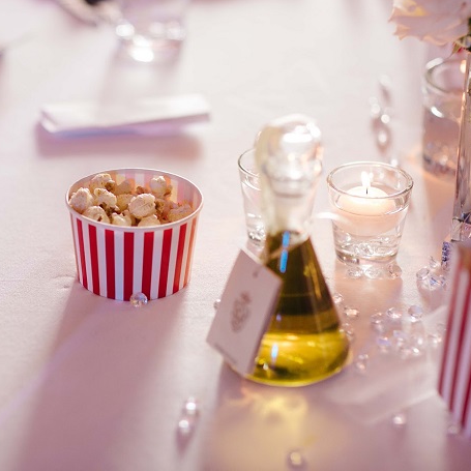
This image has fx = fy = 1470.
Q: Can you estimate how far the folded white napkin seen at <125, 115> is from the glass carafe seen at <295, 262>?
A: approx 38.8 centimetres
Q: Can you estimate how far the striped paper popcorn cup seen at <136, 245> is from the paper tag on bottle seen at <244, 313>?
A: approx 10.8 centimetres
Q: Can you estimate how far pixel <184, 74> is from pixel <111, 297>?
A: approx 42.1 centimetres
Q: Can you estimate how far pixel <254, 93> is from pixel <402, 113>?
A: approx 13.4 centimetres
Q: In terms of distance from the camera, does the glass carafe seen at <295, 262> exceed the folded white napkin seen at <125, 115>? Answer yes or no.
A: no
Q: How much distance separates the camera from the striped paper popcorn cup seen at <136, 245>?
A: 94.3 centimetres.
